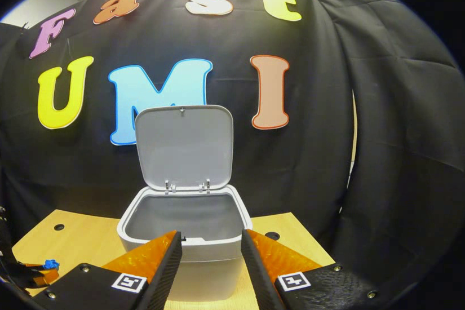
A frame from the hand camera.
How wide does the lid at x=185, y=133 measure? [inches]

Approximately 7.6 in.

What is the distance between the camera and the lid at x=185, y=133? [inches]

Approximately 13.5 in.

